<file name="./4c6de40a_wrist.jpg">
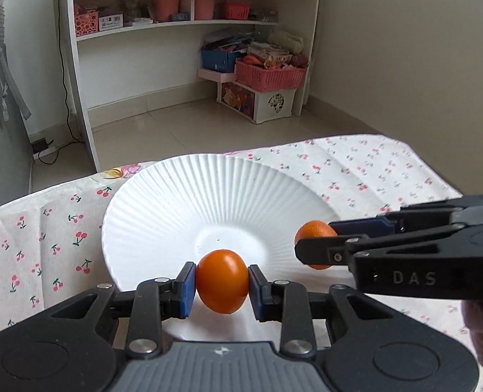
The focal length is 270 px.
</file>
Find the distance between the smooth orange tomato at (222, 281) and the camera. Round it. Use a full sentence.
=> The camera depth at the smooth orange tomato at (222, 281) is 13 centimeters.
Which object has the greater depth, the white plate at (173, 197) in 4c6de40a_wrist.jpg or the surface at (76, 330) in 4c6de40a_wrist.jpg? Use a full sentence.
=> Between the white plate at (173, 197) in 4c6de40a_wrist.jpg and the surface at (76, 330) in 4c6de40a_wrist.jpg, the object deeper in the scene is the white plate at (173, 197) in 4c6de40a_wrist.jpg.
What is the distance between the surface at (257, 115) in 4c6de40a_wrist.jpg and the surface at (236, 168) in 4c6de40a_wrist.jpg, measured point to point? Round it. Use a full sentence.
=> The real-world distance between the surface at (257, 115) in 4c6de40a_wrist.jpg and the surface at (236, 168) in 4c6de40a_wrist.jpg is approximately 93 centimeters.
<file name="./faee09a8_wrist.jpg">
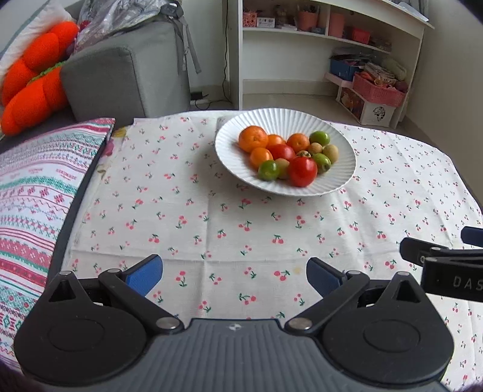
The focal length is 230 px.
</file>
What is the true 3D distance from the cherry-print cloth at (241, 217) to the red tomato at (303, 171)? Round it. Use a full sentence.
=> The direct distance between the cherry-print cloth at (241, 217) and the red tomato at (303, 171) works out to 9 centimeters.
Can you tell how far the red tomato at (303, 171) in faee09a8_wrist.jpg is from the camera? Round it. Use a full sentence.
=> The depth of the red tomato at (303, 171) in faee09a8_wrist.jpg is 26 centimeters.
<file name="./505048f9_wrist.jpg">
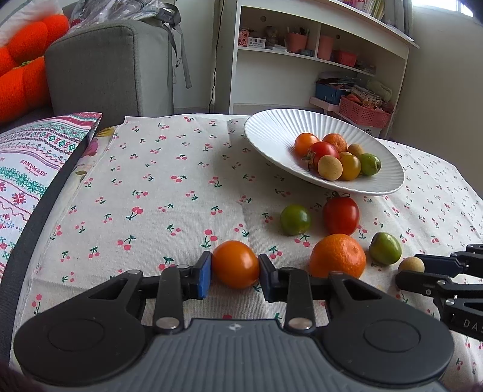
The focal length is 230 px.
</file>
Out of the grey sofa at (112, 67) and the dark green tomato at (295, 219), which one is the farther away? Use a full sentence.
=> Measured from the camera, the farther of the grey sofa at (112, 67) and the dark green tomato at (295, 219) is the grey sofa.
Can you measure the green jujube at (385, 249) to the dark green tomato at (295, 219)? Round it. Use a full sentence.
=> The green jujube at (385, 249) and the dark green tomato at (295, 219) sit about 9 centimeters from each other.
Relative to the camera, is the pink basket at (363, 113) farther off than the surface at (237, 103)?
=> No
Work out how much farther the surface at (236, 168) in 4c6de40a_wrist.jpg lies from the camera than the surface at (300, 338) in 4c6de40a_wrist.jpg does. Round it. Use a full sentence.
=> From the camera, the surface at (236, 168) in 4c6de40a_wrist.jpg is more distant than the surface at (300, 338) in 4c6de40a_wrist.jpg by 20 centimeters.
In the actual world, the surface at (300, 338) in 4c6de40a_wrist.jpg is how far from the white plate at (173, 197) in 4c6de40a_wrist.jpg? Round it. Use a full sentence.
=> In the real scene, the surface at (300, 338) in 4c6de40a_wrist.jpg and the white plate at (173, 197) in 4c6de40a_wrist.jpg are separated by 19 centimeters, point to point.
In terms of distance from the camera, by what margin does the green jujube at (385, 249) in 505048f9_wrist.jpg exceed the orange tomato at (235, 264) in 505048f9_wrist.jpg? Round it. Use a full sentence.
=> The extra depth of the green jujube at (385, 249) in 505048f9_wrist.jpg over the orange tomato at (235, 264) in 505048f9_wrist.jpg is 3 centimeters.
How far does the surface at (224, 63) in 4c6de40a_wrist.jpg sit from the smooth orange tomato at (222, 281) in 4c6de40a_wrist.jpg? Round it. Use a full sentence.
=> The smooth orange tomato at (222, 281) in 4c6de40a_wrist.jpg and the surface at (224, 63) in 4c6de40a_wrist.jpg are 115 centimeters apart.
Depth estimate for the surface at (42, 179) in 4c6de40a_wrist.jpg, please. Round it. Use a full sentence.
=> From the lens, the surface at (42, 179) in 4c6de40a_wrist.jpg is about 74 centimeters away.
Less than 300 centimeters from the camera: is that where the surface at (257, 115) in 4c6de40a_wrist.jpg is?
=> Yes
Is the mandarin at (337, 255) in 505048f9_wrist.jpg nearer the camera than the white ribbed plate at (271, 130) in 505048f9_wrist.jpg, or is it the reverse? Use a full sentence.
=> Of the white ribbed plate at (271, 130) in 505048f9_wrist.jpg and the mandarin at (337, 255) in 505048f9_wrist.jpg, the one nearer the lens is the mandarin.
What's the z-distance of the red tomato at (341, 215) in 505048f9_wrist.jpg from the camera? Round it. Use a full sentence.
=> The image puts the red tomato at (341, 215) in 505048f9_wrist.jpg at a depth of 18 centimeters.
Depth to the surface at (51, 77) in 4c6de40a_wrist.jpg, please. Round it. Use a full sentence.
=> From where the picture was taken, the surface at (51, 77) in 4c6de40a_wrist.jpg is about 75 centimeters away.
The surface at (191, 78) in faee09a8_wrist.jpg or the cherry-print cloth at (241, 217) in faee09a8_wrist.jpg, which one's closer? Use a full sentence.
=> Measured from the camera, the closer of the cherry-print cloth at (241, 217) in faee09a8_wrist.jpg and the surface at (191, 78) in faee09a8_wrist.jpg is the cherry-print cloth at (241, 217) in faee09a8_wrist.jpg.
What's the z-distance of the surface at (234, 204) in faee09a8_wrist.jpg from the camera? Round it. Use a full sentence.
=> In camera coordinates, the surface at (234, 204) in faee09a8_wrist.jpg has a depth of 29 centimeters.
